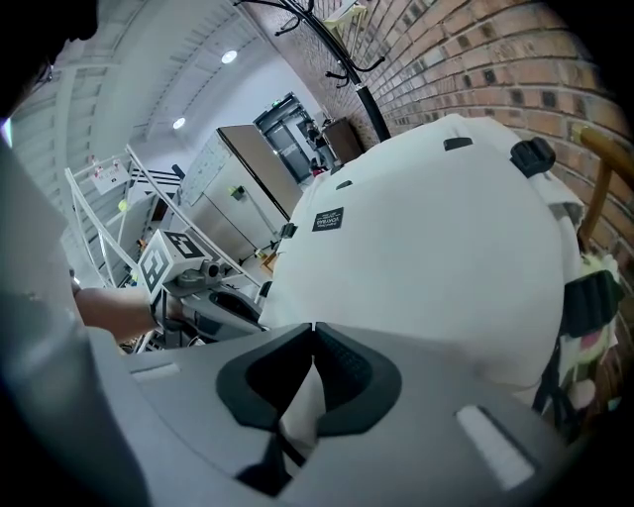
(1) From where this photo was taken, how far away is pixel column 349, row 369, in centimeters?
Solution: 6.5 centimeters
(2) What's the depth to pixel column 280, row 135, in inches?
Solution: 166.9 inches
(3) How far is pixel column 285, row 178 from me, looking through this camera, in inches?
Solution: 91.9 inches
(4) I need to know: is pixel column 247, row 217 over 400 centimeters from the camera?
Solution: no
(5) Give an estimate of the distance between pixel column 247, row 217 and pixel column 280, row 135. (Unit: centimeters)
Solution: 405.0 centimeters
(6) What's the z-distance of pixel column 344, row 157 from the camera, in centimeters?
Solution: 222.9 centimeters
